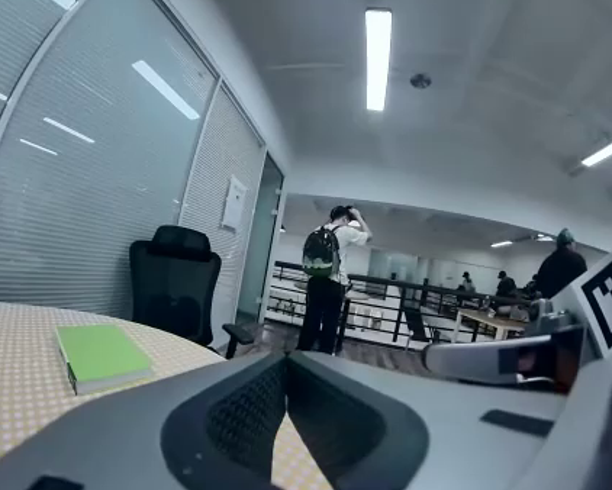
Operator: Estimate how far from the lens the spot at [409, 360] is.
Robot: 257.5 cm
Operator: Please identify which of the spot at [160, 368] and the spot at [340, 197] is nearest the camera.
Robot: the spot at [160, 368]
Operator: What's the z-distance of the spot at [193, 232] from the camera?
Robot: 111.6 cm
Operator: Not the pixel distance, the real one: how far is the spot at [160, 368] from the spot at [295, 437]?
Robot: 31.5 cm
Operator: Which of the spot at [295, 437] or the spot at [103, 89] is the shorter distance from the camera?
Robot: the spot at [295, 437]
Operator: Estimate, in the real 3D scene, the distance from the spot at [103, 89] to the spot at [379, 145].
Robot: 341.4 cm
